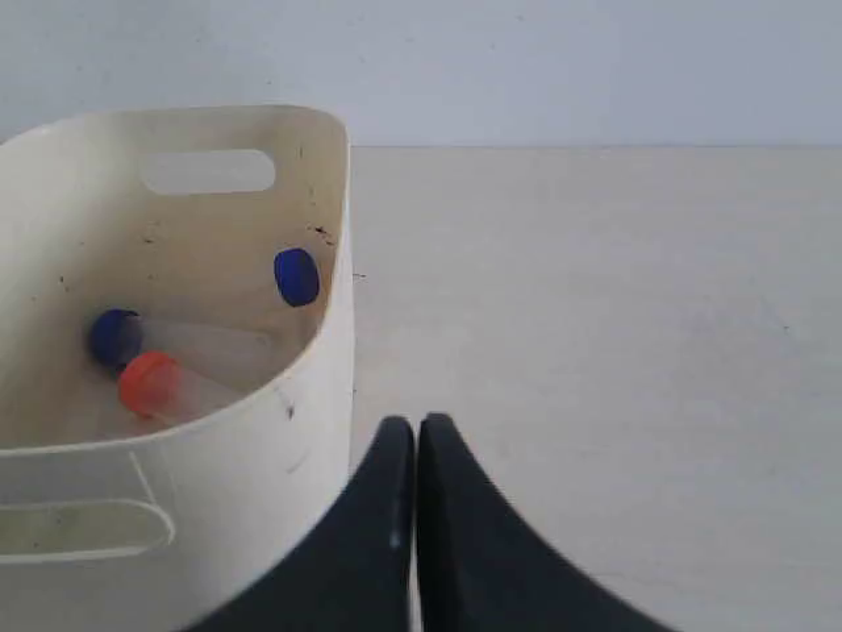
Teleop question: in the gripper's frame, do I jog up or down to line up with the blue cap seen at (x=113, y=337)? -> down
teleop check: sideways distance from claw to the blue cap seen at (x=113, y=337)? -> left 0.179 m
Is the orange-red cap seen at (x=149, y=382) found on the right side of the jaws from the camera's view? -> no
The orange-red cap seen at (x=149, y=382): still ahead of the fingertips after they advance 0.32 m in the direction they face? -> no
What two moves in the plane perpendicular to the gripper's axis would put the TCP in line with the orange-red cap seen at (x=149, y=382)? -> left 0.146 m, down 0.102 m
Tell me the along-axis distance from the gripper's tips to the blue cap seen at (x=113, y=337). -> approximately 0.256 m
